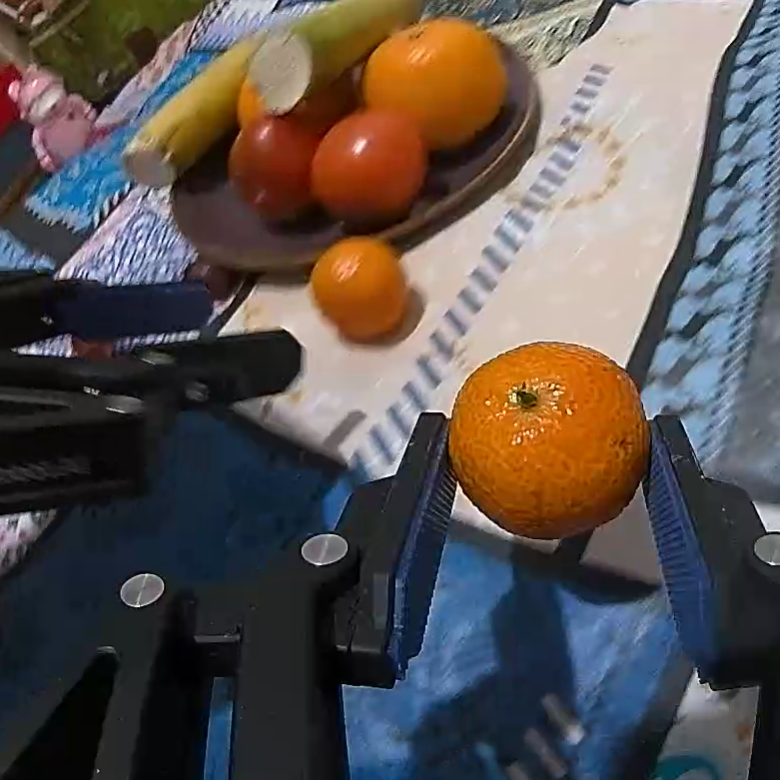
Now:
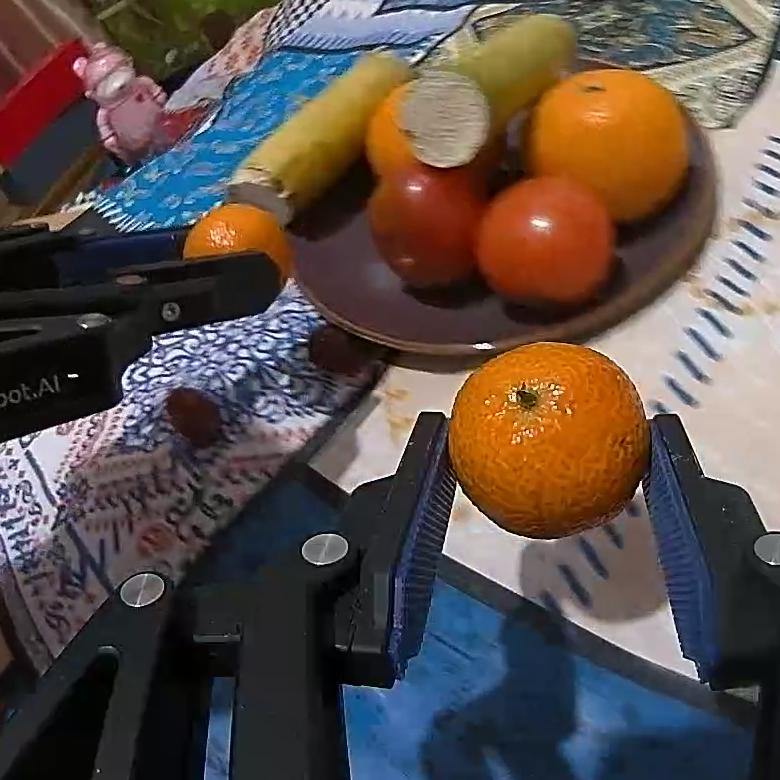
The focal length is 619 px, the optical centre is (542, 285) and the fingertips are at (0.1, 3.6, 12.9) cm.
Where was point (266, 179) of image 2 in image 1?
[152, 145]
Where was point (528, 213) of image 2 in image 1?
[351, 140]
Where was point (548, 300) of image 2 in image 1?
[371, 212]
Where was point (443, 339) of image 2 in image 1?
[292, 258]
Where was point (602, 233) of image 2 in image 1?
[417, 152]
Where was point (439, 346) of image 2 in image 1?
[288, 264]
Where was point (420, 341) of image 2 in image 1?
[275, 263]
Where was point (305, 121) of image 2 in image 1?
[185, 95]
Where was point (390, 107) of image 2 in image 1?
[248, 73]
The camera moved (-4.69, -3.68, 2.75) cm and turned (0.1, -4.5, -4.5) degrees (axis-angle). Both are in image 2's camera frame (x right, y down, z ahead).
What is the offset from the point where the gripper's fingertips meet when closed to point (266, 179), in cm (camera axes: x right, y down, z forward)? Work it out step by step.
In image 1: (152, 145)
Lens distortion: too large to triangulate
Estimated depth ≈ 23.8 cm
Right of the camera ≈ -11.6 cm
Down from the camera ≈ -4.4 cm
From the fingertips = (right, down, depth) - fingertips = (-11.6, -4.4, 23.8) - (0.1, 3.6, 12.9) = (-11.7, -8.0, 10.9) cm
Would closing now pinch that exact spot? no
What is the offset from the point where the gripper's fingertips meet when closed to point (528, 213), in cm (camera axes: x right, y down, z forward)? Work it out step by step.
In image 1: (351, 140)
Lens distortion: too large to triangulate
Estimated depth ≈ 20.2 cm
Right of the camera = (x - centre x) × depth / focal length = (528 - 542) × 20.2 / 619 = -0.5 cm
Down from the camera = (y - centre y) × depth / focal length = (213 - 285) × 20.2 / 619 = -2.3 cm
From the fingertips = (right, down, depth) - fingertips = (-0.5, -2.3, 20.2) - (0.1, 3.6, 12.9) = (-0.6, -5.9, 7.3) cm
Would closing now pinch that exact spot? no
